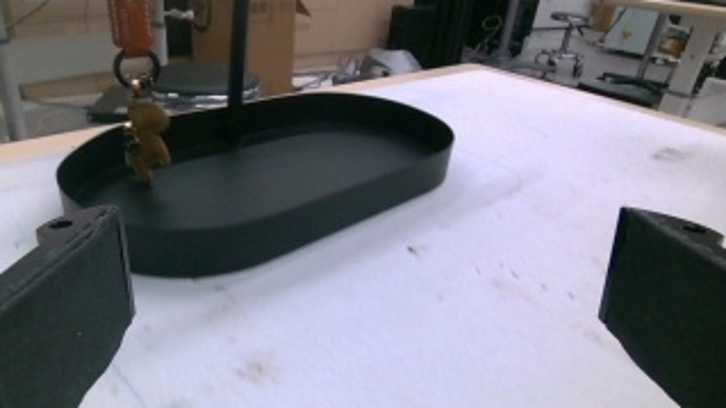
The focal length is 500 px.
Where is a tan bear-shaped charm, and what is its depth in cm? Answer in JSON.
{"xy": [146, 124], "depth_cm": 31.4}
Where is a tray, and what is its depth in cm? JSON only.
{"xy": [294, 165], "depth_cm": 38.8}
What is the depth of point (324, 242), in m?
0.30
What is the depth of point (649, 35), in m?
3.52
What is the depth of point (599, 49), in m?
3.76
